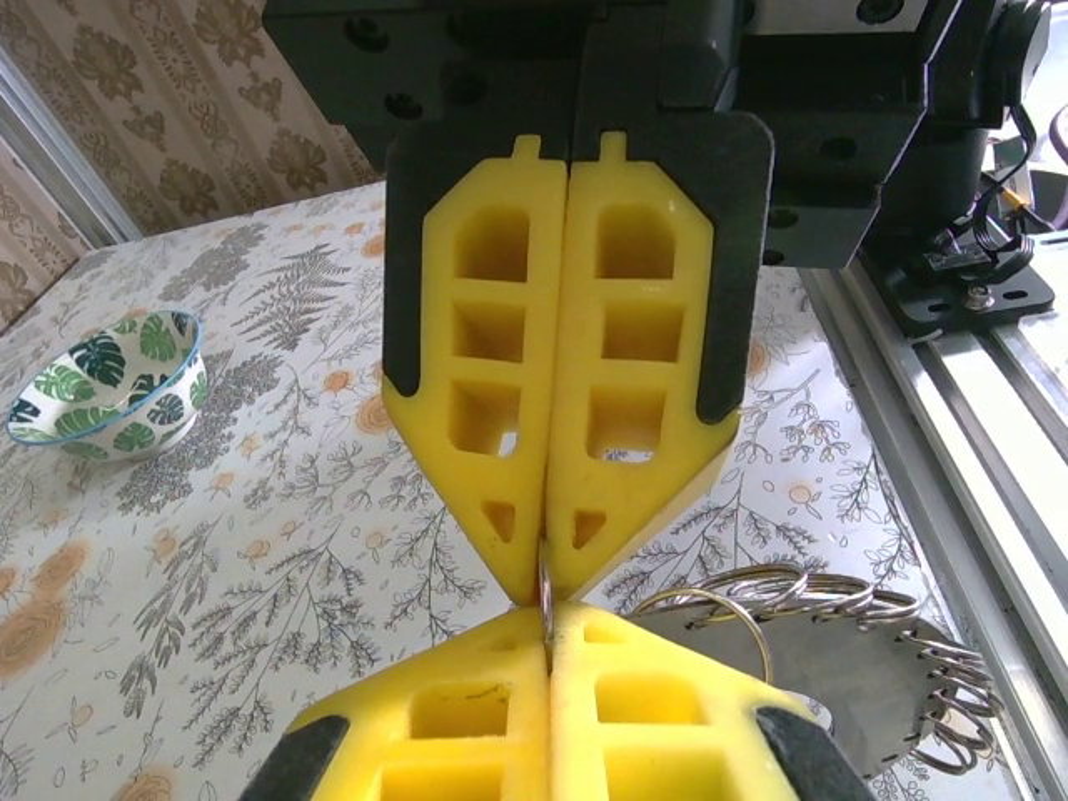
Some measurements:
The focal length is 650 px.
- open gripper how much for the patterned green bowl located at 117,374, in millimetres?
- About 118mm across.
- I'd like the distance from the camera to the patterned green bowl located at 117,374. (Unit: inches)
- Looks like 17.8in.
